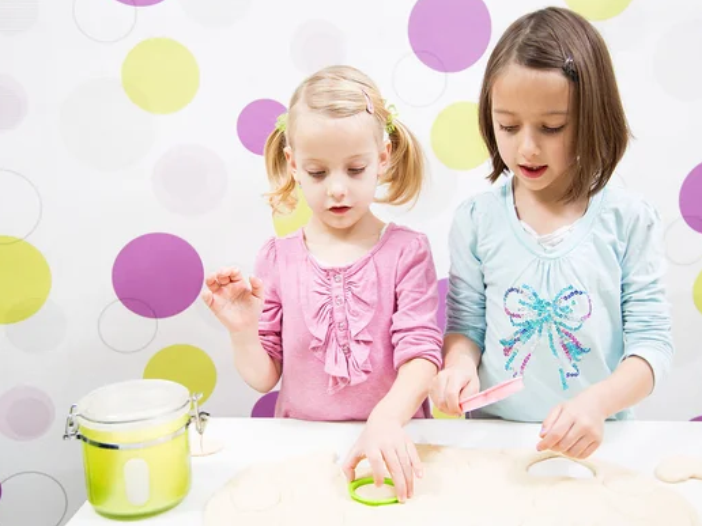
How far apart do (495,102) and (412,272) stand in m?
0.25

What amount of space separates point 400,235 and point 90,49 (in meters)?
0.61

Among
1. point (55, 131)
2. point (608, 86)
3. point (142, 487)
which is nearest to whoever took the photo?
point (142, 487)

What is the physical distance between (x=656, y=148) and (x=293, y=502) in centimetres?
93

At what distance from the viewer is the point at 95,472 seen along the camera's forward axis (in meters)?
0.69

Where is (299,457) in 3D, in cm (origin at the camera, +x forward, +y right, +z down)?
(80, -6, 22)

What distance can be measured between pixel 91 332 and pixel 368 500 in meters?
0.72

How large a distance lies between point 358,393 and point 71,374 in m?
0.56

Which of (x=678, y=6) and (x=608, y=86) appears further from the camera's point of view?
(x=678, y=6)

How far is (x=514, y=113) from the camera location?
34.5 inches

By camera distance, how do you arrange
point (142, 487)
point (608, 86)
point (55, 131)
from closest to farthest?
point (142, 487) < point (608, 86) < point (55, 131)

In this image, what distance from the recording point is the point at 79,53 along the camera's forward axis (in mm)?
1160

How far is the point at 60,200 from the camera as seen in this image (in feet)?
3.88

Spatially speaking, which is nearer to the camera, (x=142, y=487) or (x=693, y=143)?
(x=142, y=487)

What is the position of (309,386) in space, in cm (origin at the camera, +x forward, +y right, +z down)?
(99, -6, 17)

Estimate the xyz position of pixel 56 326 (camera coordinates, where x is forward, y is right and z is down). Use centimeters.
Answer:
(122, -51, 11)

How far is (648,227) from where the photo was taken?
0.94m

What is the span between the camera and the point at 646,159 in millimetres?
1255

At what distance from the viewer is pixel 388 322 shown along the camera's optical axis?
968mm

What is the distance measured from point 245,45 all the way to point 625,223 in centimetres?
67

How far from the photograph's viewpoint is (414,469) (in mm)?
725

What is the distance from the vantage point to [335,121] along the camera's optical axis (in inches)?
35.2

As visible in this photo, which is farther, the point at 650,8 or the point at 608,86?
the point at 650,8
